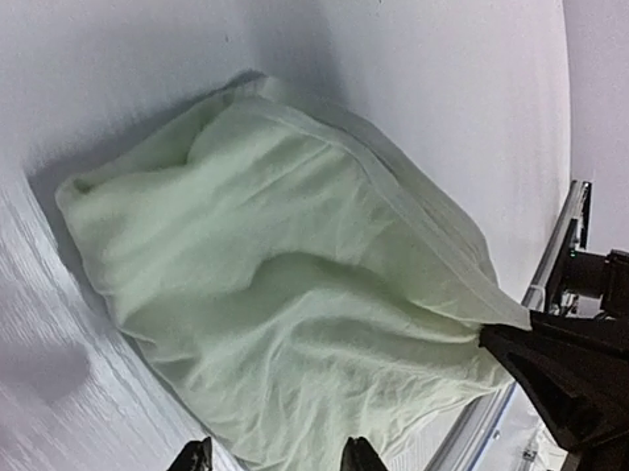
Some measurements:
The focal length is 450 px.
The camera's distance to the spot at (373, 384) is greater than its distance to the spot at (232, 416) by 5.0 cm.
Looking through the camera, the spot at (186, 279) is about 11.4 cm away.
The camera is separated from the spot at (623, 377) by 14.7 cm.
